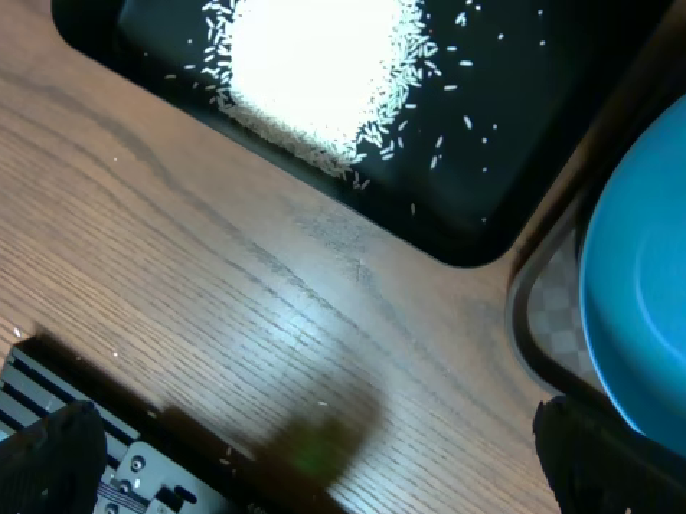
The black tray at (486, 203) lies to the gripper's right.
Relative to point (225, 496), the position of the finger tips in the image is higher.
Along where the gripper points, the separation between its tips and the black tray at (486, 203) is 170 mm.
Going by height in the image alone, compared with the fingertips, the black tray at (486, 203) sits higher.
